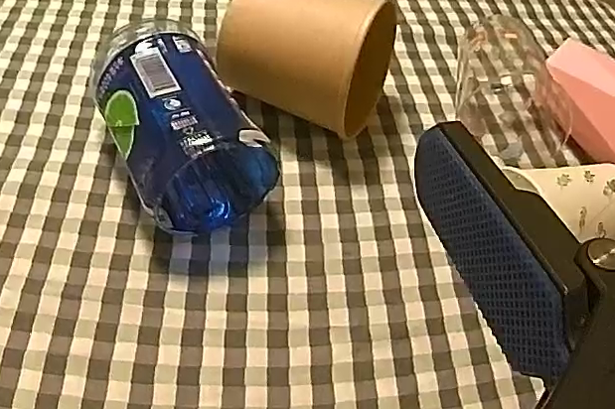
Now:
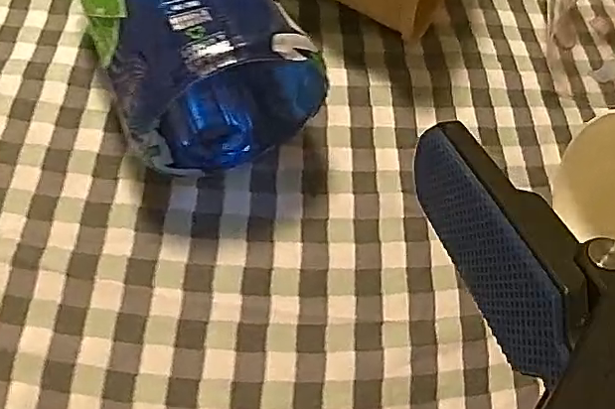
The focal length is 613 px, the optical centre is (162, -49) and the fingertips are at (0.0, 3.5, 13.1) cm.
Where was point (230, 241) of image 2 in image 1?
[216, 277]
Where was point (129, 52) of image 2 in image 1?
[142, 149]
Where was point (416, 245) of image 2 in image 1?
[353, 276]
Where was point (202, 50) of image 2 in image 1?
[193, 142]
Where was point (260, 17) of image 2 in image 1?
[232, 123]
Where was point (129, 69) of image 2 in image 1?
[142, 162]
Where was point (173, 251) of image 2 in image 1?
[176, 285]
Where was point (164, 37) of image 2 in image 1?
[167, 136]
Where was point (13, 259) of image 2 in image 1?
[62, 293]
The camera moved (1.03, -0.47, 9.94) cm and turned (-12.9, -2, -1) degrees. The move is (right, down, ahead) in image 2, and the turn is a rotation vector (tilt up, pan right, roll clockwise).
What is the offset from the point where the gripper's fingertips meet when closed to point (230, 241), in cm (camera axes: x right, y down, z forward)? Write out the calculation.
Match in image 1: (216, 277)
Lens distortion: too large to triangulate
Depth by eye ~ 19.0 cm
Right of the camera ~ 2.3 cm
Down from the camera ~ 9.8 cm
Offset = (right, down, depth) - fingertips = (2.3, 9.8, 19.0) - (0.0, 3.5, 13.1) = (2.3, 6.3, 5.9) cm
Between the fingers? no
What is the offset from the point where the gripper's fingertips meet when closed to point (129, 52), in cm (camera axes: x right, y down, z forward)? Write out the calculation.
Match in image 1: (142, 149)
Lens distortion: too large to triangulate
Depth by eye ~ 19.5 cm
Right of the camera = (x - centre x) * depth / focal length = (129 - 162) * 19.5 / 613 = -1.0 cm
Down from the camera = (y - centre y) * depth / focal length = (52 - (-49)) * 19.5 / 613 = 3.2 cm
Offset = (right, down, depth) - fingertips = (-1.0, 3.2, 19.5) - (0.0, 3.5, 13.1) = (-1.0, -0.3, 6.4) cm
Between the fingers? no
